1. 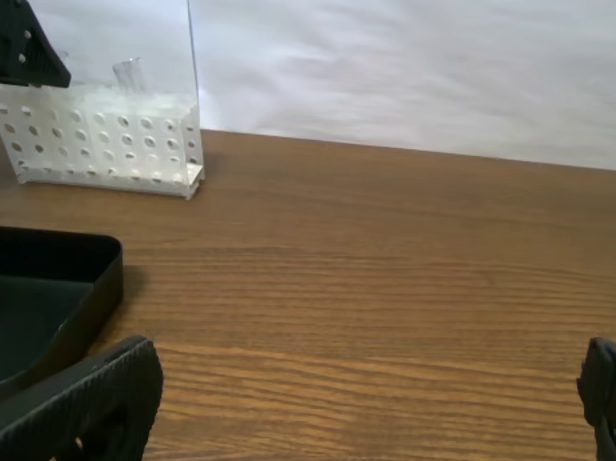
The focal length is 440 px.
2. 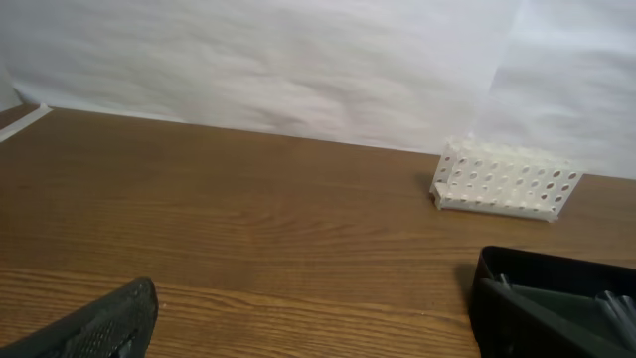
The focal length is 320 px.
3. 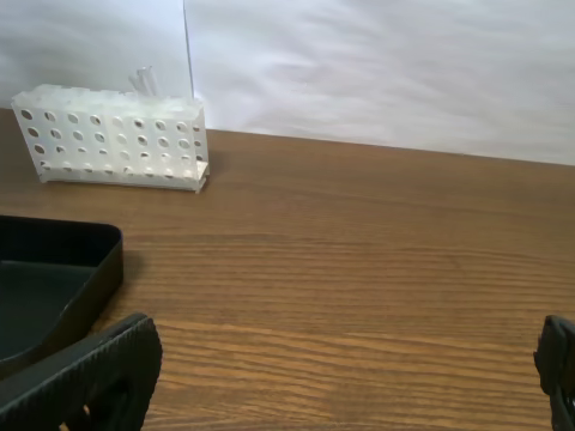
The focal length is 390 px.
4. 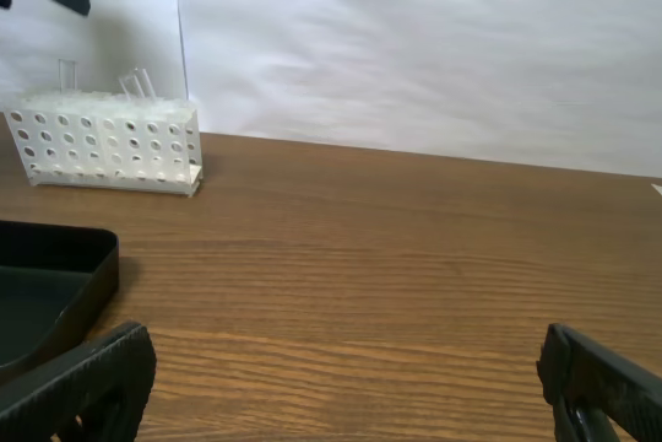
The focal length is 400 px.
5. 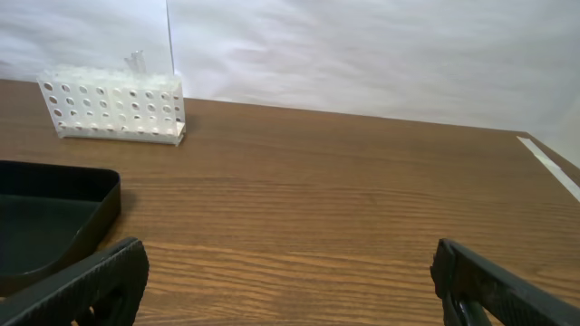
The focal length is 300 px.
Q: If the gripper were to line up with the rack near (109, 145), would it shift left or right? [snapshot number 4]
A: Left.
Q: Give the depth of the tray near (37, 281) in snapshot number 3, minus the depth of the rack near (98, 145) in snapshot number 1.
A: -10.9 centimetres.
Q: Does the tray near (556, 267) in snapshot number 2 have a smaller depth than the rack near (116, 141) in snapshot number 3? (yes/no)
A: Yes.
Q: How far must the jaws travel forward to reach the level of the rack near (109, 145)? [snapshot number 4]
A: 33.8 centimetres.
